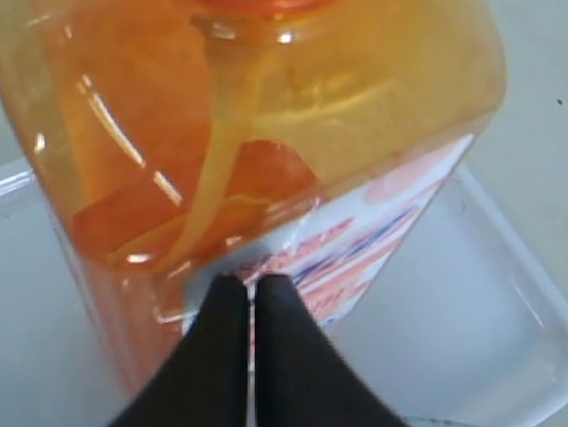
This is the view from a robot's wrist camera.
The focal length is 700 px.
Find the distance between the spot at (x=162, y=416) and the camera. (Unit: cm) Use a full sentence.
In this image, the depth of the spot at (x=162, y=416) is roughly 7.5 centimetres.

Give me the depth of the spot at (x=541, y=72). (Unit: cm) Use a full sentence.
The depth of the spot at (x=541, y=72) is 38.8 centimetres.

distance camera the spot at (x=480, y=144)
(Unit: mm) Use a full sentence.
The spot at (x=480, y=144) lies at roughly 362 millimetres from the camera.

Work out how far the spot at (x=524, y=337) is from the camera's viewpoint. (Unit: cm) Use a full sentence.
In camera coordinates, the spot at (x=524, y=337) has a depth of 32.1 centimetres.

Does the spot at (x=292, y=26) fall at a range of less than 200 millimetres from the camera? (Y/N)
Y.

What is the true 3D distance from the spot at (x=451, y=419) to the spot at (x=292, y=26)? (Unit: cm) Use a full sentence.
The distance of the spot at (x=451, y=419) from the spot at (x=292, y=26) is about 23.3 centimetres.

